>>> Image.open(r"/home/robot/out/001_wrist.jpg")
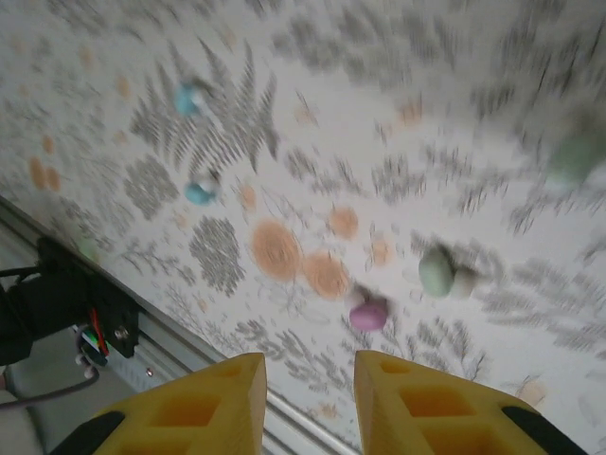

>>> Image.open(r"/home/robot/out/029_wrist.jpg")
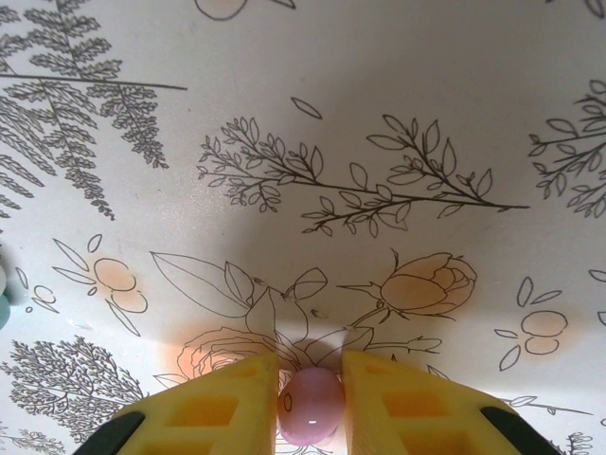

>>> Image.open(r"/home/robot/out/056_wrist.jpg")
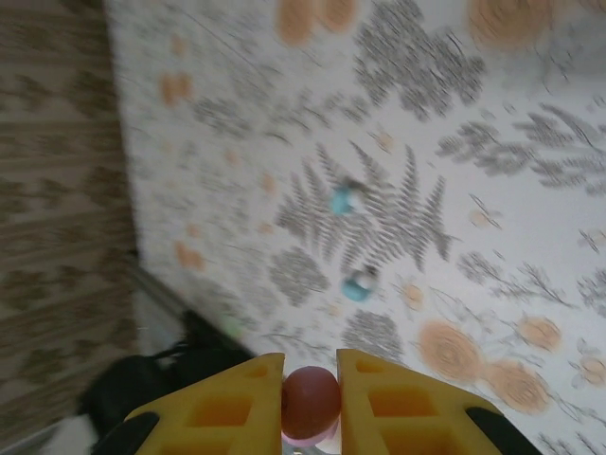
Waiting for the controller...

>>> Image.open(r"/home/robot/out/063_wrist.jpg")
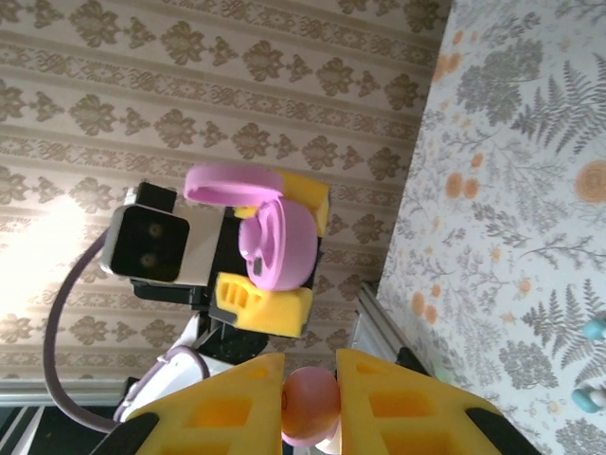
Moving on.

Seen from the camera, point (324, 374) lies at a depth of 0.09 metres.
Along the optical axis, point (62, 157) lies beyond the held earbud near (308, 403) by 0.55 metres.
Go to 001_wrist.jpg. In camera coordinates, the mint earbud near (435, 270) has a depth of 0.19 metres.
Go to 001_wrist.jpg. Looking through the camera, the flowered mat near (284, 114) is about 0.22 metres away.
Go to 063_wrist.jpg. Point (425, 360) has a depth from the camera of 0.58 metres.
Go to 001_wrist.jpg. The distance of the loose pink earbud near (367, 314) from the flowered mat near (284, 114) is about 0.13 metres.
